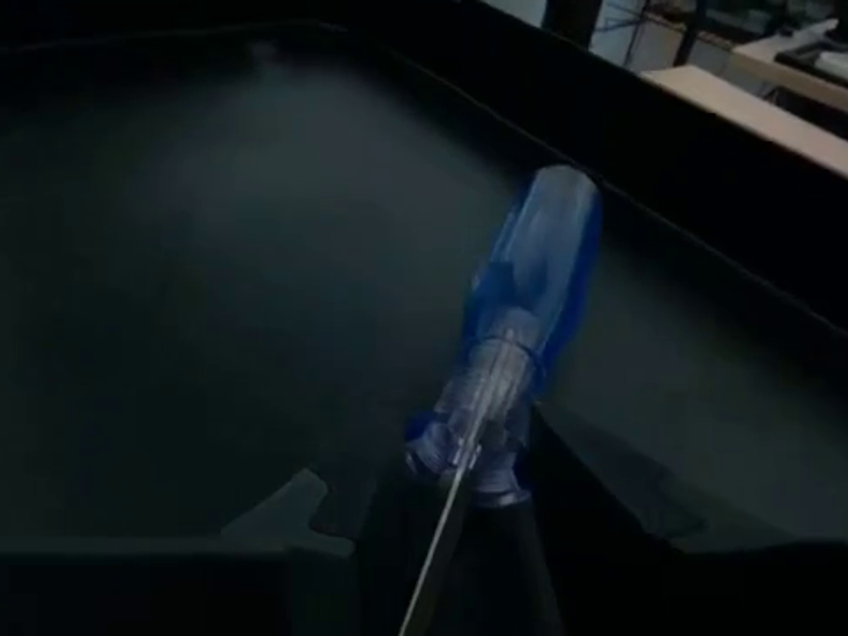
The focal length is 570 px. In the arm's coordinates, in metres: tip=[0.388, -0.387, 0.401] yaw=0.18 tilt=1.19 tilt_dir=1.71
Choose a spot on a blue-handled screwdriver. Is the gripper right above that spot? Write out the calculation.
Blue-handled screwdriver: at (520, 327)
Where the gripper would land: (463, 420)
Offset right in the image ~ 0.013 m
Offset up in the image ~ 0.023 m
Image right, in the arm's axes = (cos(yaw), sin(yaw)) = (cos(0.18), sin(0.18)) = (0.984, 0.179)
Image up, in the arm's axes = (-sin(yaw), cos(yaw)) = (-0.179, 0.984)
Move = offset right * image right + offset up * image up = 0.013 * (0.984, 0.179) + 0.023 * (-0.179, 0.984) = (0.009, 0.025) m
New position = tip + move = (0.388, -0.387) + (0.009, 0.025) = (0.397, -0.362) m
Distance to move = sqrt(0.009**2 + 0.025**2) = 0.027 m
Lined up (within 0.02 m)? 0.027 >= 0.02, so no
